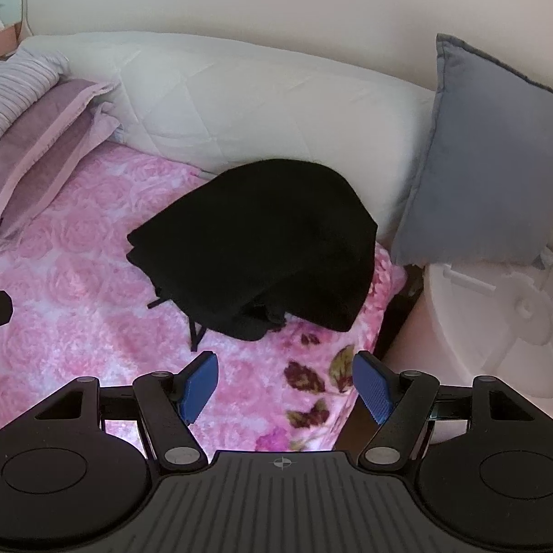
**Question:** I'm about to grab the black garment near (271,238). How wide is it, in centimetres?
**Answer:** 42.6 cm.

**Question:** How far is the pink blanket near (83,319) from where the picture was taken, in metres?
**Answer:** 0.499 m.

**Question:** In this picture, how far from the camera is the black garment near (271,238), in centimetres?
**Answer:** 52.8 cm.

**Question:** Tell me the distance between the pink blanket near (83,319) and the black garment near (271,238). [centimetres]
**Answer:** 34.4 cm.

